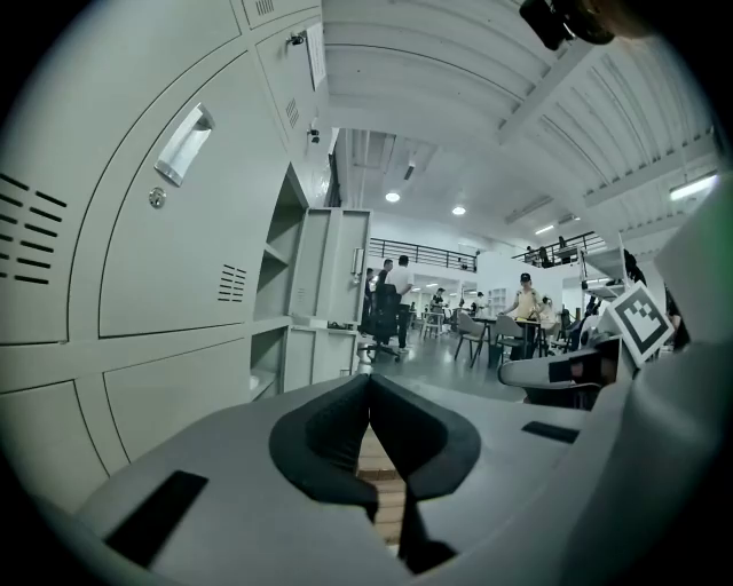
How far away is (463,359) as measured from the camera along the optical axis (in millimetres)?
2639

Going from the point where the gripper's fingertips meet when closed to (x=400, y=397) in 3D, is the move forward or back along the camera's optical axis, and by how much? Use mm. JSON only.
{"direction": "back", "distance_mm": 34}

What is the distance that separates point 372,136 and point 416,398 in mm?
5405

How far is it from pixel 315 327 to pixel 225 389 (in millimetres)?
377

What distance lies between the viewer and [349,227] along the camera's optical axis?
0.620m

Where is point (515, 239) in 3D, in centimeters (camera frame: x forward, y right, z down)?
(532.5, 577.9, -198.9)

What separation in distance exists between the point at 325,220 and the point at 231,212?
42.6cm

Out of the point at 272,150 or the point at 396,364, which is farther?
the point at 396,364

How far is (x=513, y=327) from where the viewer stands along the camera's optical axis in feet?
6.534

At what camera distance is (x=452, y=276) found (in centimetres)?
524.2

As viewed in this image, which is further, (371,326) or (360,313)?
(371,326)

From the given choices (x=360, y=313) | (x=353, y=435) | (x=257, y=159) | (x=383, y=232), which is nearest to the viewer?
(x=353, y=435)

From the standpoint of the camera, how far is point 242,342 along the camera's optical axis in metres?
0.305

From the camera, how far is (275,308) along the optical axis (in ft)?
2.053

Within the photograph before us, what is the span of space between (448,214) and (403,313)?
16.489 feet

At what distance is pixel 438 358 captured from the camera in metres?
2.674

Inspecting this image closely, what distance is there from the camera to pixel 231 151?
184mm

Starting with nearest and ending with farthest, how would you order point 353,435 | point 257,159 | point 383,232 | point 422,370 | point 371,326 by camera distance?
point 353,435, point 257,159, point 422,370, point 371,326, point 383,232

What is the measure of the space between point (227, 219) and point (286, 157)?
0.878ft

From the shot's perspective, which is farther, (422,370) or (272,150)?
(422,370)

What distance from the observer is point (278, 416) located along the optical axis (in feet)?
0.182

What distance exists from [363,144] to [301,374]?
528.1cm

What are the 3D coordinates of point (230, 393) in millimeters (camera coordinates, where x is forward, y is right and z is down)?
(259, -268, 202)

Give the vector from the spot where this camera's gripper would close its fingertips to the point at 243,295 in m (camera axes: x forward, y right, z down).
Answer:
(0.193, -0.254, -0.044)

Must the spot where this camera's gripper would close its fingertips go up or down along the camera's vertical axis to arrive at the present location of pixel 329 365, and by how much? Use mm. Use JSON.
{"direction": "down", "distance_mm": 232}

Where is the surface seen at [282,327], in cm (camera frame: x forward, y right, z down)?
(62.0, -32.4, 14.3)

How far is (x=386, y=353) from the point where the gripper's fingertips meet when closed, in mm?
2751
